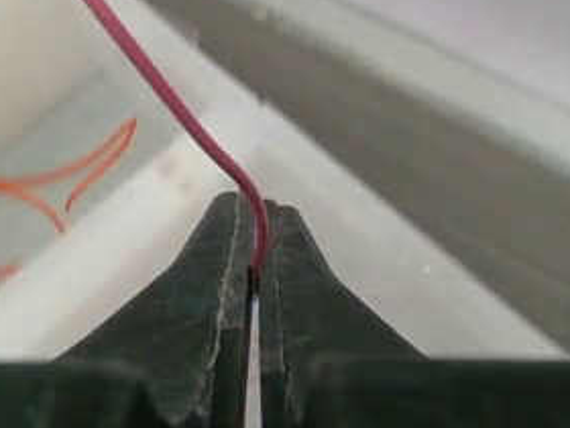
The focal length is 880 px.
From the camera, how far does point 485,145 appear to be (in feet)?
1.122

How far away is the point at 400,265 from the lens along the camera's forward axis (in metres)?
0.242

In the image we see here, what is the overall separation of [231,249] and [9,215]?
25.5 cm

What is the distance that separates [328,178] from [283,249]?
13.6 cm

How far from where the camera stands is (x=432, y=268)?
9.31 inches

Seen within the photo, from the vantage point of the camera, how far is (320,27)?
397 millimetres

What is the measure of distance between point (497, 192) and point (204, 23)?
0.494 ft

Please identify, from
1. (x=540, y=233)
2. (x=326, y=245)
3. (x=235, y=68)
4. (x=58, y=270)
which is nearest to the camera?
(x=58, y=270)

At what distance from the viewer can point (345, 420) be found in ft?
0.115

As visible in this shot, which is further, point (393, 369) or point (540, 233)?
point (540, 233)

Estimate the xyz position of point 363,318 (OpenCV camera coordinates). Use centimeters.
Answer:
(0.8, 1.1, 9.5)

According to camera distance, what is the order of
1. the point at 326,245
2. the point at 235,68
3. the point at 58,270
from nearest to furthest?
the point at 58,270 → the point at 326,245 → the point at 235,68

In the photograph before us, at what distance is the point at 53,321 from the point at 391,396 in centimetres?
22.2

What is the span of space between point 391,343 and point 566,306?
23.7cm

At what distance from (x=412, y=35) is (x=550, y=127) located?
7.4 centimetres

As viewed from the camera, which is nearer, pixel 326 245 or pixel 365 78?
pixel 326 245

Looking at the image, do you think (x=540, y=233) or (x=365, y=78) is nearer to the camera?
(x=540, y=233)

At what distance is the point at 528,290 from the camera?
12.35 inches

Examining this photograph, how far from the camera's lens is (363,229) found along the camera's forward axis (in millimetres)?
246

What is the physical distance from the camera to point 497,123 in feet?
1.189

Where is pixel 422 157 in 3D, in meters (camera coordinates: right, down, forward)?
(0.053, -0.022, 0.343)

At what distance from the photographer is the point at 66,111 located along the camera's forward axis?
37.1 centimetres

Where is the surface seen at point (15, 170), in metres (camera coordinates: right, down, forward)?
(-0.111, -0.018, 0.361)
